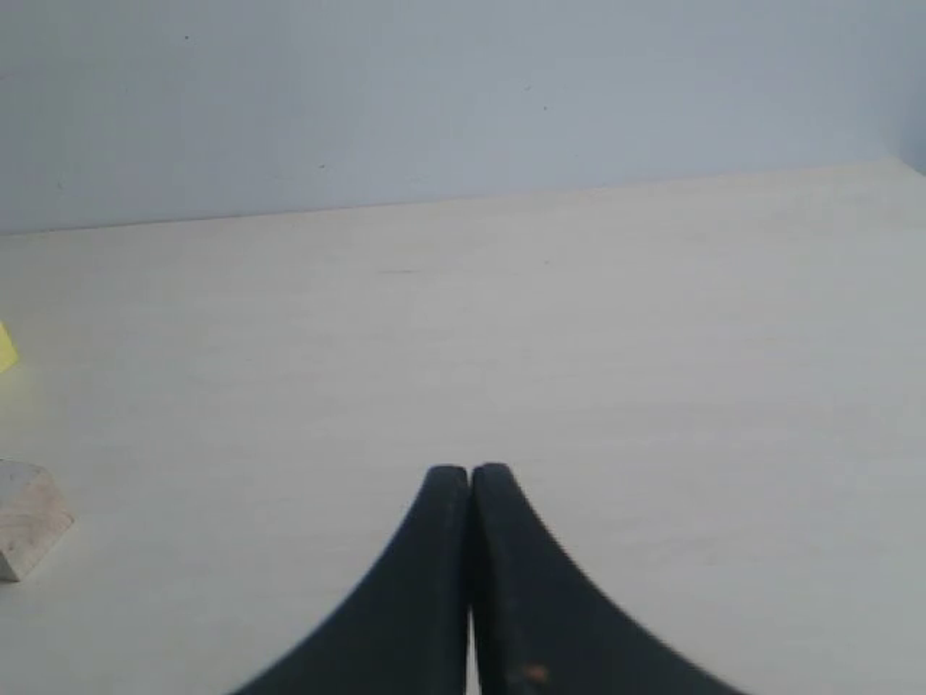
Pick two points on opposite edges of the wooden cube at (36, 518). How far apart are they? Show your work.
Physical span ~ 4.9 cm
Endpoints: (36, 465), (36, 566)
Apparent span = 566 - 465 = 101 px
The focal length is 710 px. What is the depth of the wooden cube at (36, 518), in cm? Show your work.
Distance = focal length * physical span / apparent span = 710 * 4.9 / 101 = 34.4 cm
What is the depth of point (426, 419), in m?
0.420
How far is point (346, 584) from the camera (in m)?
0.328
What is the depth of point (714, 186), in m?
0.668
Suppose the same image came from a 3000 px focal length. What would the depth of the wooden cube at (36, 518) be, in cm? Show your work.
Distance = focal length * physical span / apparent span = 3000 * 4.9 / 101 = 145.5 cm
